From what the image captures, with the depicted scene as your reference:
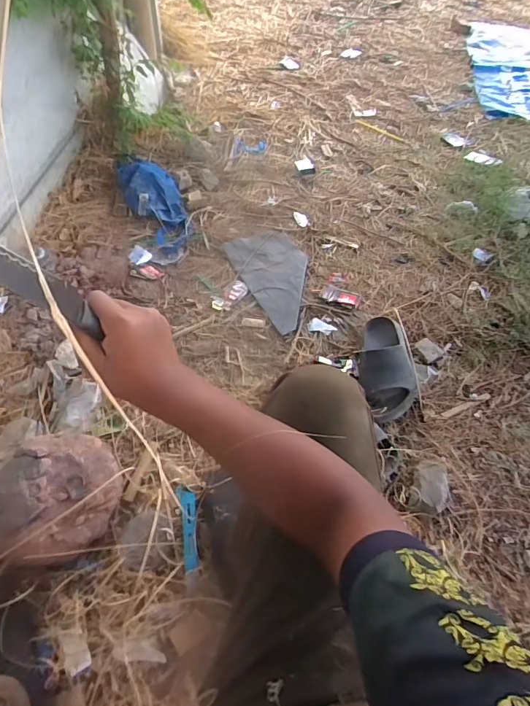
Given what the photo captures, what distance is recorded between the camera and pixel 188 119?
1.646 metres

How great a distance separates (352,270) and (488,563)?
76.1 centimetres

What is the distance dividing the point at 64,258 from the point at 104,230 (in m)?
0.159

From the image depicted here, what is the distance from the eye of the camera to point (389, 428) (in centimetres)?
91.7

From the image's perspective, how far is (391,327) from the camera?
1.016m

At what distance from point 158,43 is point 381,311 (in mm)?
1744

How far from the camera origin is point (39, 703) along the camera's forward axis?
2.358 ft

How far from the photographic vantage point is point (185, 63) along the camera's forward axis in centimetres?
191.6

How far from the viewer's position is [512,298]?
3.381 feet

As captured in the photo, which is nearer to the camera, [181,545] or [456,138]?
[181,545]

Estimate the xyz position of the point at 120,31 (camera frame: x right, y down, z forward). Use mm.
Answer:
(-470, -1049, 1321)

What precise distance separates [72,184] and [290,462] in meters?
1.378

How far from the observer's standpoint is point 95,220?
137.1cm

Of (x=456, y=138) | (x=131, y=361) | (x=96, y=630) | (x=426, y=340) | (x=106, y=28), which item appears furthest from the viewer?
(x=456, y=138)

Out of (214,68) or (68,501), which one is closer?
(68,501)

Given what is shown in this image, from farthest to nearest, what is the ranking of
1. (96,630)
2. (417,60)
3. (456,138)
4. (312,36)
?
(312,36) → (417,60) → (456,138) → (96,630)

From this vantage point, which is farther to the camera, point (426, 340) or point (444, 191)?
point (444, 191)

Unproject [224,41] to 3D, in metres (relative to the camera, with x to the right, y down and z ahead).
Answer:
(-0.218, -1.657, 2.128)

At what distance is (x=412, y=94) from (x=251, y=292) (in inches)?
51.29

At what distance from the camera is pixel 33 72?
1.196 meters

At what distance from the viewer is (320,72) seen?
1.928 m

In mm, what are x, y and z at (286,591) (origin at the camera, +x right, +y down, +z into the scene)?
(22, 226, 443)

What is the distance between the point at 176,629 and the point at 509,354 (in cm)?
86.1
